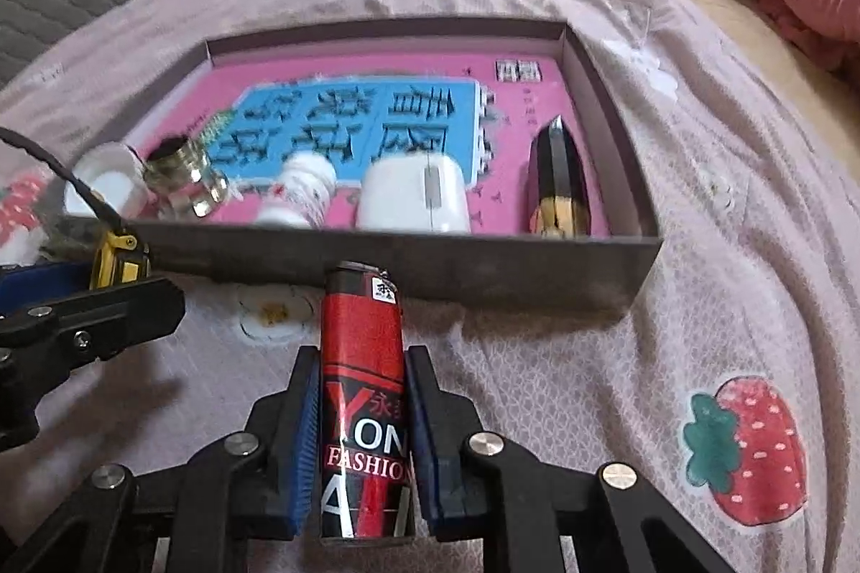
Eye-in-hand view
**Question:** If a visual-servo error is the white mouse's pixel position minus the brass fitting's, does the x part of that error point right or left?
**Answer:** right

**Question:** As the camera sees it, on which side, left or right, is the white mouse free to be touched without a sideways swipe also catching the brass fitting?
**Answer:** right

